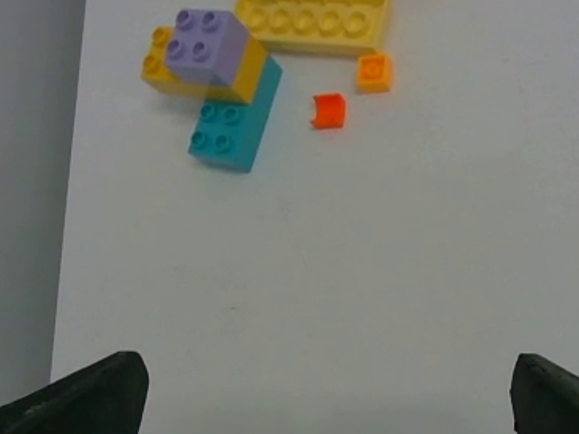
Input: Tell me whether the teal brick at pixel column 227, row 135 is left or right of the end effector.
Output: Left
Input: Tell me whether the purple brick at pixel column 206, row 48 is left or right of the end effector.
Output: Left
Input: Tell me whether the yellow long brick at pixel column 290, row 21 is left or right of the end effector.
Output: Left
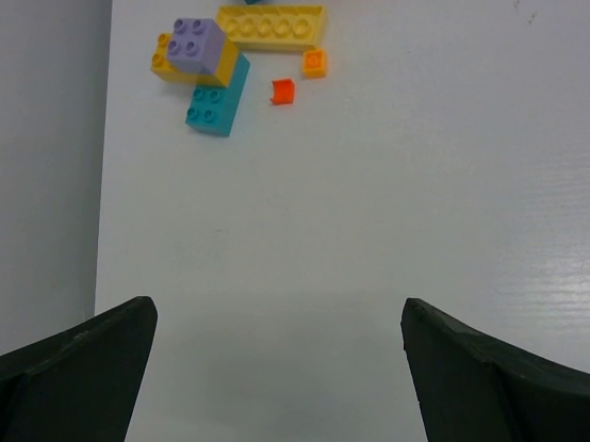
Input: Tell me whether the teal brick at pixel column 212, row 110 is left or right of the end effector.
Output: Left
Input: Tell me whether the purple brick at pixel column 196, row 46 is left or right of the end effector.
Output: Left
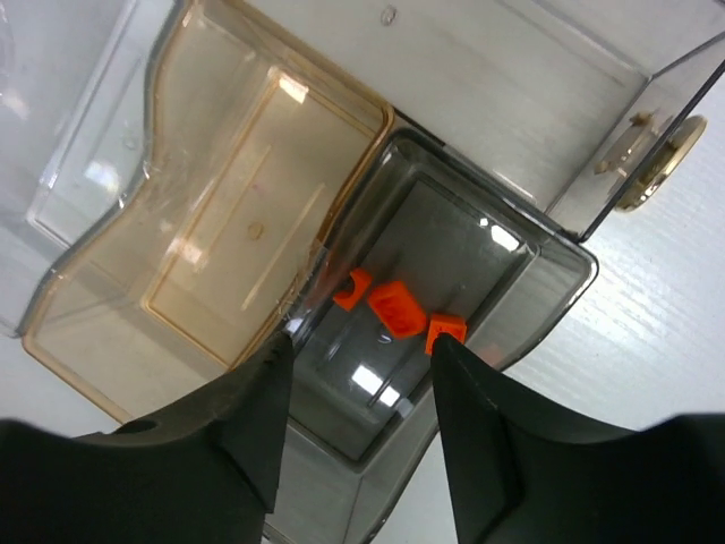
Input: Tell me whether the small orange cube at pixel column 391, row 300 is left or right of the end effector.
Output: Right
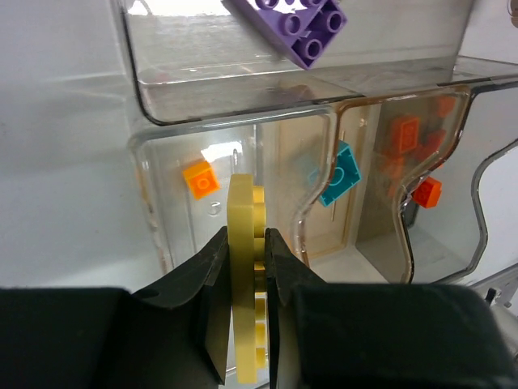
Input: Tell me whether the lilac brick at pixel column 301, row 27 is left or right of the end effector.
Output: Right
